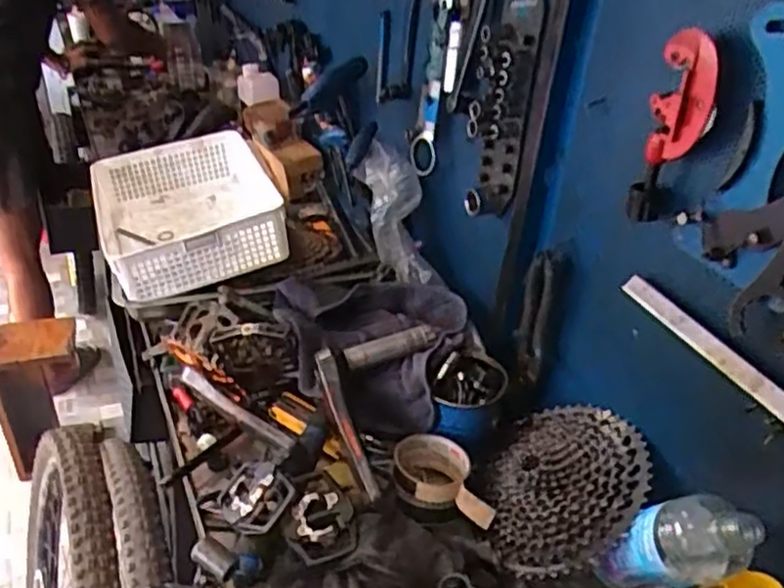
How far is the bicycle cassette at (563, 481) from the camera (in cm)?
72.8
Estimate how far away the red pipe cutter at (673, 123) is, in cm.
59.0
